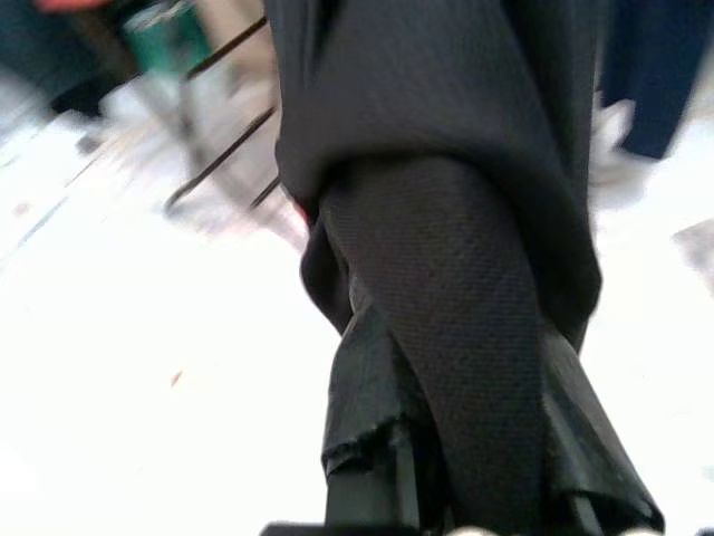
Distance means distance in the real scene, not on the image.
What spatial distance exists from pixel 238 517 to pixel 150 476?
0.208 m

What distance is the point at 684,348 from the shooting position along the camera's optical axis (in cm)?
77.7

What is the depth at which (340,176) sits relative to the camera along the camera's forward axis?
0.218ft

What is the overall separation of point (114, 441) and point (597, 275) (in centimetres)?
105.9

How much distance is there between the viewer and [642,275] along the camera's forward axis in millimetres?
881

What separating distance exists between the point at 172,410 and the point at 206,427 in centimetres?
9.8

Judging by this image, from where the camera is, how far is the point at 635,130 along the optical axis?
3.131ft

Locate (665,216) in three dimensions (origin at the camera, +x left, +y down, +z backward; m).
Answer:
(-0.652, -0.099, -0.962)

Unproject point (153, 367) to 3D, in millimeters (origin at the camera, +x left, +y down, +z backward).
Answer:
(467, 238, -1016)

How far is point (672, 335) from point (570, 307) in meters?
0.895

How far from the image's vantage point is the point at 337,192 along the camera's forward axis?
66mm

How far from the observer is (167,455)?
86.6 centimetres

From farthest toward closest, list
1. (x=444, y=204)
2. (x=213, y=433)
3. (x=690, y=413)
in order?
(x=213, y=433) > (x=690, y=413) > (x=444, y=204)

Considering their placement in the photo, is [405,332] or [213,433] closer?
[405,332]

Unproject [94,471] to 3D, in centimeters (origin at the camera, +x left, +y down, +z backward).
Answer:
(52.0, 41.0, -87.9)

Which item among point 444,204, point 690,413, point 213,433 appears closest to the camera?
point 444,204

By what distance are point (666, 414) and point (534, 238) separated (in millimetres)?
833

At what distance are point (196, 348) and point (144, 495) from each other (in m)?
0.305

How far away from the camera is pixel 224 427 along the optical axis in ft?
2.874

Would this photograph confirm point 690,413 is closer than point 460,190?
No

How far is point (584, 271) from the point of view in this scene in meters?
0.070

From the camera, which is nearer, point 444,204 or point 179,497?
point 444,204

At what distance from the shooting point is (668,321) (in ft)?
2.670
